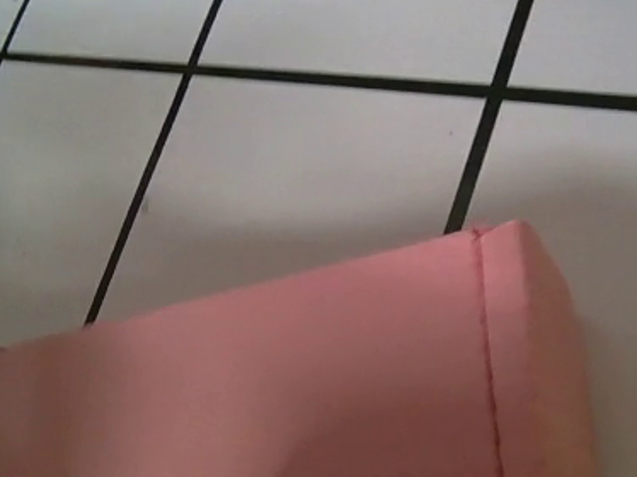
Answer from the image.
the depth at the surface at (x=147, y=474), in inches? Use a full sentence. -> The camera sees the surface at (x=147, y=474) at a depth of 4.6 inches.
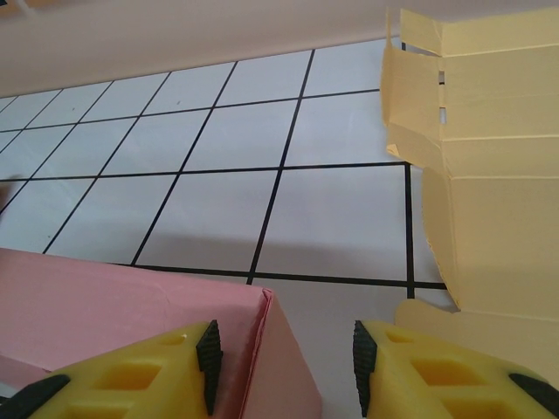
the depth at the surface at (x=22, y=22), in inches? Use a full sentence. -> The camera sees the surface at (x=22, y=22) at a depth of 19.8 inches.
